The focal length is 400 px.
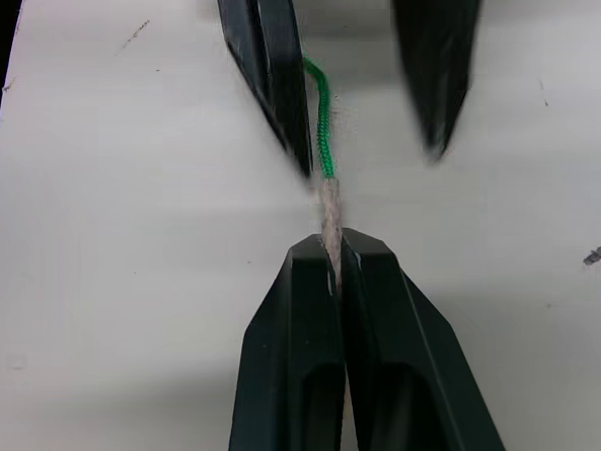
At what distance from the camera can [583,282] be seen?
0.10m

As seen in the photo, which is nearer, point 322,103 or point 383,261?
point 383,261

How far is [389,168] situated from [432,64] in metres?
0.03

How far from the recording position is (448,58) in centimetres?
9.3

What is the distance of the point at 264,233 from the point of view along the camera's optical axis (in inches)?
3.92

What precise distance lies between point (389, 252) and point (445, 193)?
3.4 centimetres

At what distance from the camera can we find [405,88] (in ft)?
0.36

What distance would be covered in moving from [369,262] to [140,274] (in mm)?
59

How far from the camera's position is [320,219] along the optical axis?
0.345 ft

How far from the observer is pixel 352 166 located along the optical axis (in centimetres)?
10.3

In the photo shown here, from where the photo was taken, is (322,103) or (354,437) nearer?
(354,437)

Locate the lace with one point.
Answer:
[320, 129]

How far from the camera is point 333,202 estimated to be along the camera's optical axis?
99 mm

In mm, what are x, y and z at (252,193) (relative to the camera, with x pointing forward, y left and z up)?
(104, 12, 9)

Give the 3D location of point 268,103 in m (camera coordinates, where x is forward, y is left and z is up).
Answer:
(0.089, 0.007, 0.028)

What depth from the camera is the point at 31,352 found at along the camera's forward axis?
0.09 metres

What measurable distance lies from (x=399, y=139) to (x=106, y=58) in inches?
3.68
